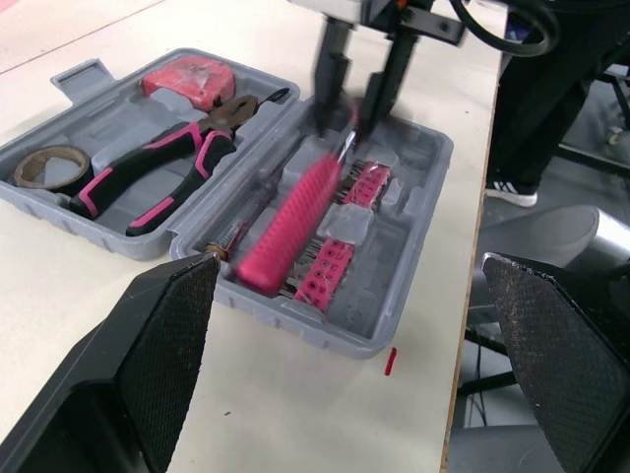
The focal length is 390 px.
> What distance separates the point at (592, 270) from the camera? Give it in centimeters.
about 34.3 centimeters
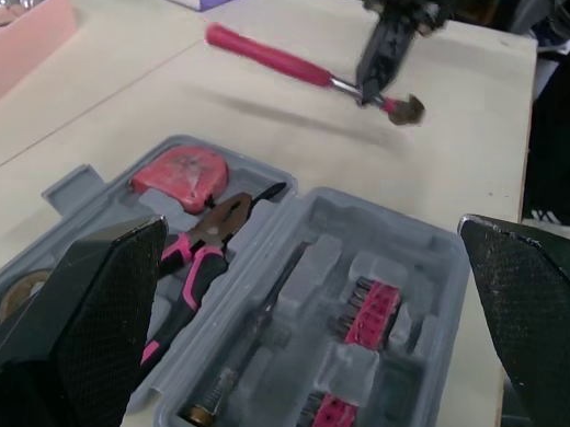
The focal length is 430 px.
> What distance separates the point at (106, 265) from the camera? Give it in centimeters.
about 7.0 centimeters
